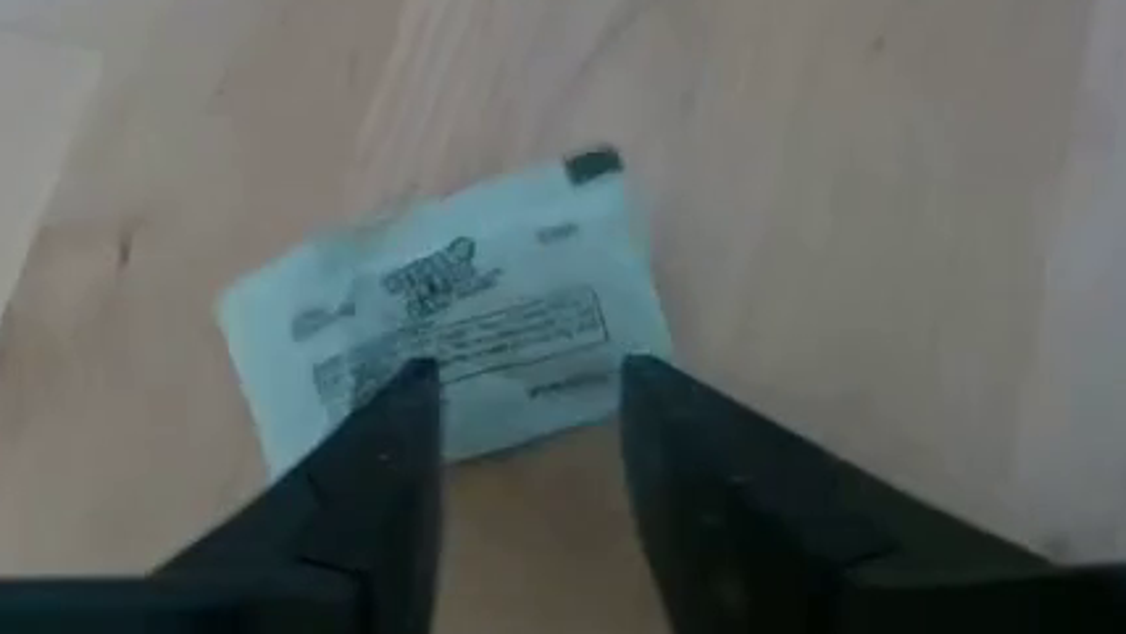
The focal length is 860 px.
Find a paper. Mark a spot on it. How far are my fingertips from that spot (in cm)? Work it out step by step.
Where the fingertips would meet: pixel (525, 384), depth: about 11.0 cm
Paper: pixel (495, 282), depth: about 11.5 cm
Forward = object depth - fingertip depth = 11.5 - 11.0 = 0.5 cm
Right of the fingertips: about -0.3 cm
Down from the fingertips: about -1.3 cm
Distance = sqrt(forward^2 + right^2 + down^2) = sqrt(0.5^2 + (-0.3)^2 + (-1.3)^2) = 1.4 cm
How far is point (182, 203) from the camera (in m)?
0.132
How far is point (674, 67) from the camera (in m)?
0.122
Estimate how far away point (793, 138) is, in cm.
11.6
